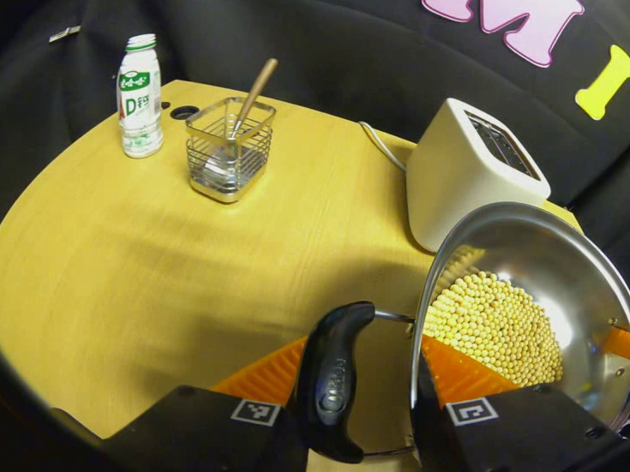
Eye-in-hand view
Q: At what distance from the camera does the steel pot @ <545, 259> appear? A rough figure will do.
A: 7 inches
Q: At what distance from the camera does point <490, 27> appear? A rough figure will do.
A: 13 inches
Q: At what distance from the camera does point <460, 337> appear? A rough figure will do.
A: 7 inches
Q: At what distance from the camera does point <273, 66> appear? A rough figure will do.
A: 11 inches
Q: At what distance from the camera does point <339, 284> appear? A rough figure will do.
A: 11 inches
Q: At what distance from the camera does point <148, 215> appear? A rough figure will do.
A: 11 inches
